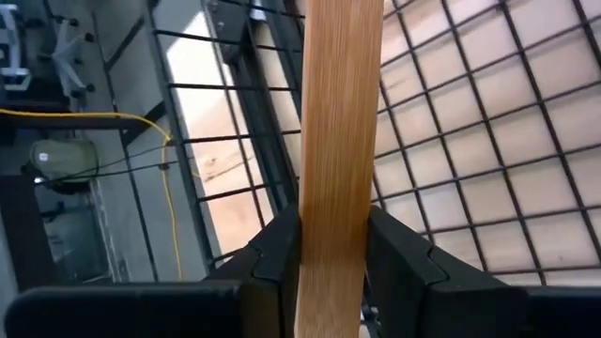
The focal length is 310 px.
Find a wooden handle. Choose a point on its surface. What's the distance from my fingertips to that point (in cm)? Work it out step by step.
Where the fingertips would meet: at (330, 224), depth ≈ 11.0 cm
Wooden handle: at (343, 31), depth ≈ 8.6 cm
Ahead = object depth - fingertip depth = 8.6 - 11.0 = -2.4 cm
Right of the fingertips ≈ 0.1 cm
Down from the fingertips ≈ -5.9 cm
Total distance = √(ahead² + right² + down²) = √((-2.4)² + 0.1² + (-5.9)²) = 6.4 cm
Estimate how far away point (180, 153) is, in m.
0.138
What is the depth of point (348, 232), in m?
0.093
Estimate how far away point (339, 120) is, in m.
0.090
